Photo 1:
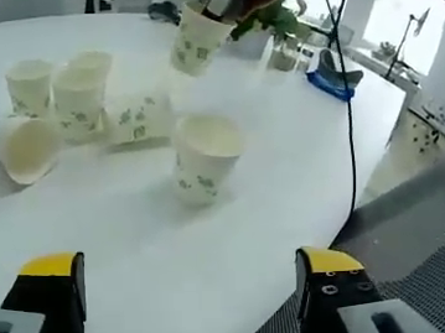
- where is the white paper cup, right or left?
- left
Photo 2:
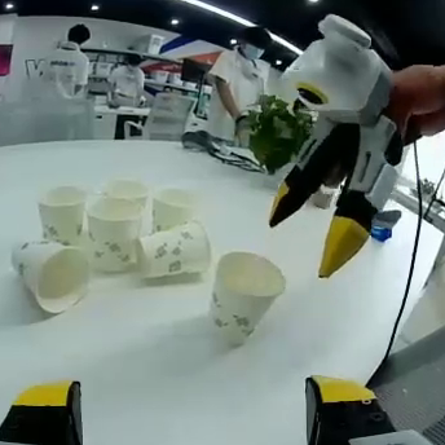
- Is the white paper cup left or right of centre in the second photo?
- left
